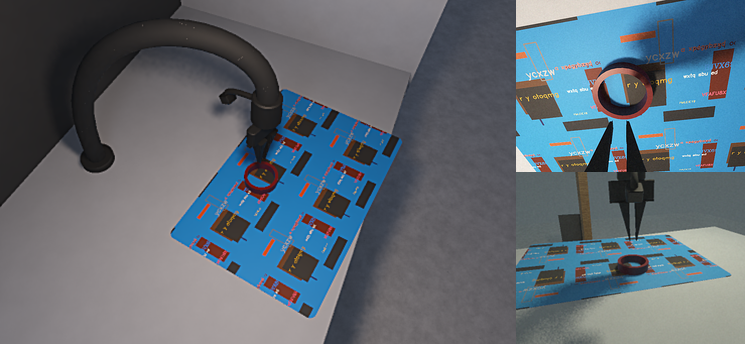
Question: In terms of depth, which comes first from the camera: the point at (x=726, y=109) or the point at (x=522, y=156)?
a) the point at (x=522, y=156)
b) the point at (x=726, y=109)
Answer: b) the point at (x=726, y=109)

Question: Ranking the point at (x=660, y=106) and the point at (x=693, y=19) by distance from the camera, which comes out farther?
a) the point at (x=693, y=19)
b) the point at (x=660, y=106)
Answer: b) the point at (x=660, y=106)

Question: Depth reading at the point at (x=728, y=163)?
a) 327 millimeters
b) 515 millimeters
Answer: a) 327 millimeters

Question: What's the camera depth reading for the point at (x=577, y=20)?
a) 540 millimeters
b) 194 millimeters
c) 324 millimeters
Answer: b) 194 millimeters

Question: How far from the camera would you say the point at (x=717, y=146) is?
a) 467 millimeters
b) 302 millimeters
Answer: b) 302 millimeters

